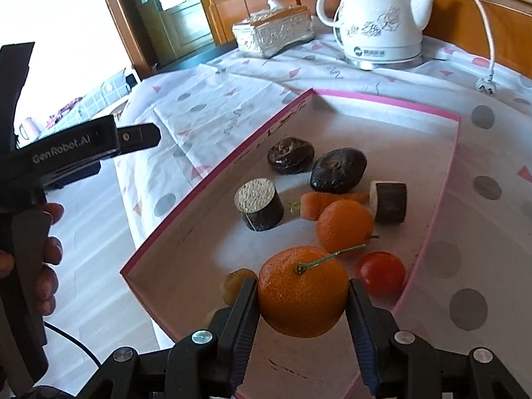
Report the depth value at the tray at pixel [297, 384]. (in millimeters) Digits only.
136
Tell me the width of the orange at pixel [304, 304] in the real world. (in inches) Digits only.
1.4
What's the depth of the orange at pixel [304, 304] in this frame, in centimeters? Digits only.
9.7
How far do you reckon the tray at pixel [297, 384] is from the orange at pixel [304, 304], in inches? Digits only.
3.0
